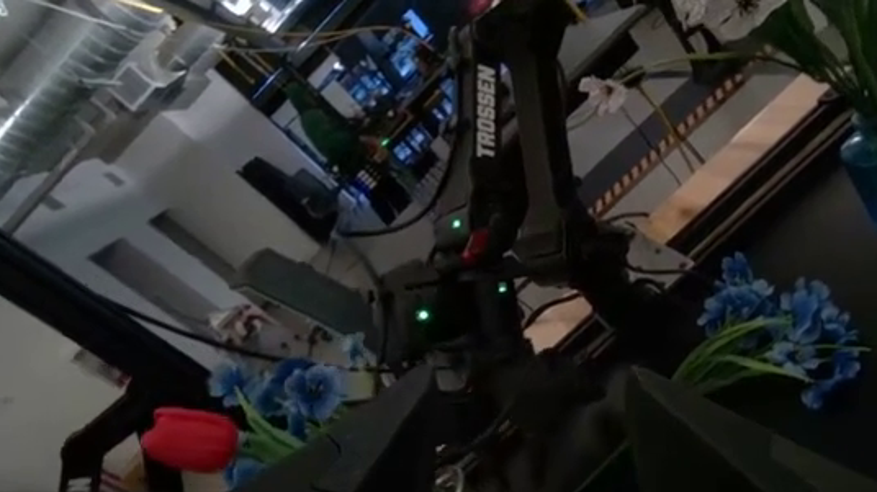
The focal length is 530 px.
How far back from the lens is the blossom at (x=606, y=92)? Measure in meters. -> The estimated depth of the blossom at (x=606, y=92) from the camera is 0.335 m.
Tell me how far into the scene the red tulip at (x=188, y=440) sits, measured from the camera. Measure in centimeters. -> In camera coordinates, the red tulip at (x=188, y=440) has a depth of 26.9 cm.
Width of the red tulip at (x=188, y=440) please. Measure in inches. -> In reality, the red tulip at (x=188, y=440) is 1.2 in wide.
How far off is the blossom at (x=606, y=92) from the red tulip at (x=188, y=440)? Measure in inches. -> The distance from the red tulip at (x=188, y=440) to the blossom at (x=606, y=92) is 12.3 in.
